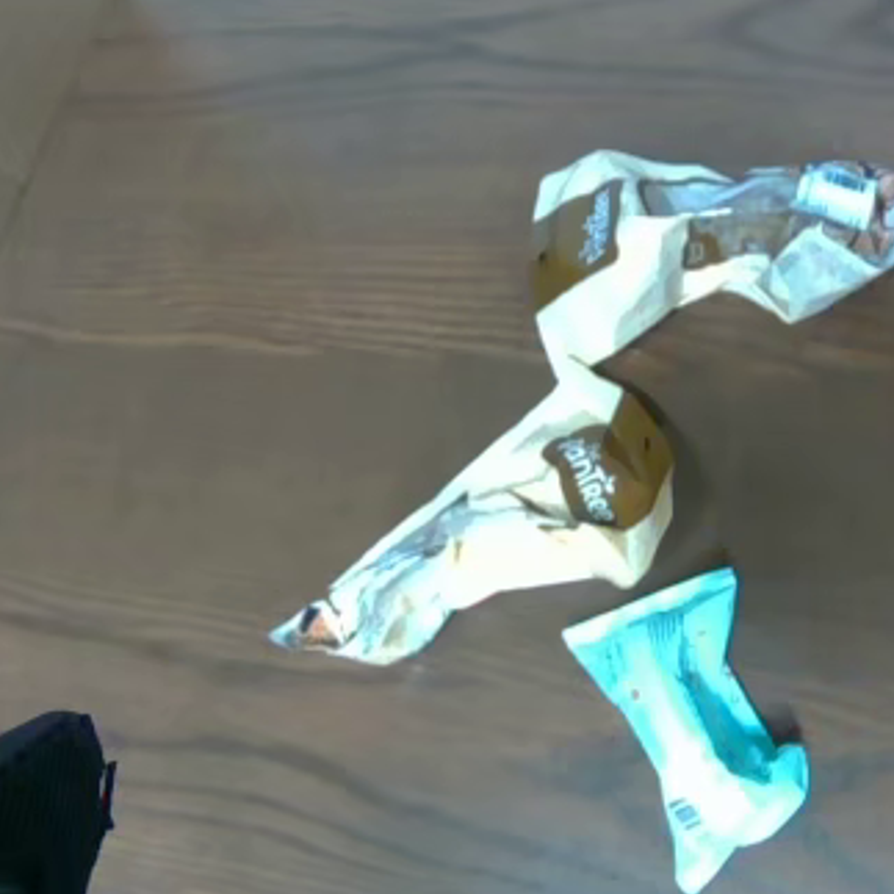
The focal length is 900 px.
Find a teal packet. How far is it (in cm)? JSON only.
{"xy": [649, 646], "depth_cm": 39.9}
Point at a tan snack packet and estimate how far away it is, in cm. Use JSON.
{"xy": [552, 516], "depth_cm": 43.4}
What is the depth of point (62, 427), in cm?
58.6
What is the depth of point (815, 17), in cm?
56.7
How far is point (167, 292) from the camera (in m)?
0.610
